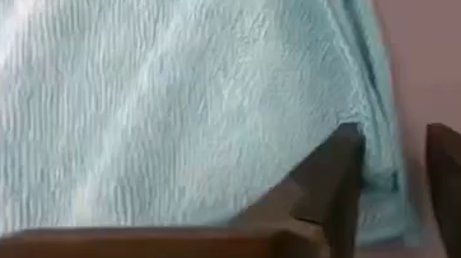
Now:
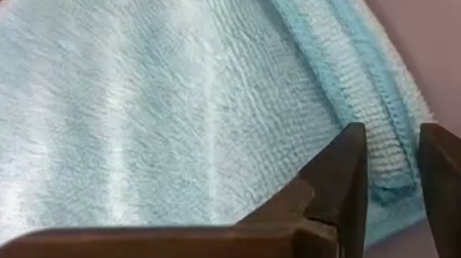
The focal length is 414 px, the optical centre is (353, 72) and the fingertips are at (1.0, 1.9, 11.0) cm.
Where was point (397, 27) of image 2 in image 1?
[398, 48]
